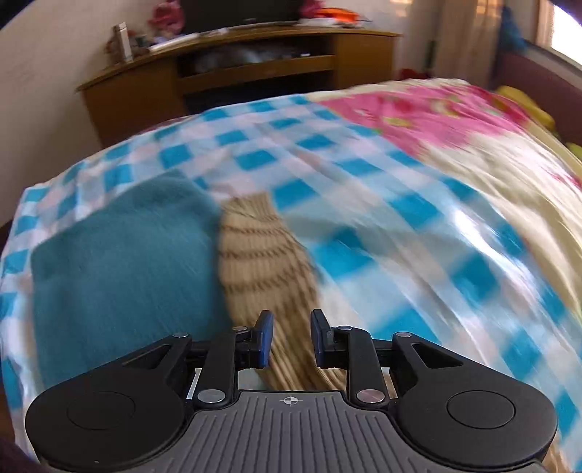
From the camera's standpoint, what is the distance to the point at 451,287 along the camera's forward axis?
0.817 feet

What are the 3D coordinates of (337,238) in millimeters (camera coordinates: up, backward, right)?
(12, -294, 50)

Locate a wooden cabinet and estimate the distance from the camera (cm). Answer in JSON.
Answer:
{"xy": [232, 69], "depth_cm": 81.2}

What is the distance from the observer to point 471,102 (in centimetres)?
64.7

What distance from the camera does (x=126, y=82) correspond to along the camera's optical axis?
2.237 ft

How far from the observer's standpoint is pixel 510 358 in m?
0.201

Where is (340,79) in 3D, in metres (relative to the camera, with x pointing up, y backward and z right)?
(0.738, -0.990, 0.210)

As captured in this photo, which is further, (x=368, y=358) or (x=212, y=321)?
(x=212, y=321)

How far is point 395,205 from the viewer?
30.2 centimetres

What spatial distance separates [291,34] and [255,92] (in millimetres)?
283

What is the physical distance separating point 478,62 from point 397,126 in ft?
5.369

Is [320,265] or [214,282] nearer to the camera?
[214,282]

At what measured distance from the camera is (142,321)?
0.192m

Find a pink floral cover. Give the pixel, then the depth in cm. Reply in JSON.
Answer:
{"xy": [418, 112], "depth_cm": 56.4}

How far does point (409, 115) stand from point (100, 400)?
0.700 metres

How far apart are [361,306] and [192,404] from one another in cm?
21.3

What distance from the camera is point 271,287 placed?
0.227 metres

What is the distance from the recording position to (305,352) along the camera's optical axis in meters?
0.203

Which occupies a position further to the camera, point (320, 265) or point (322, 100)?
point (322, 100)
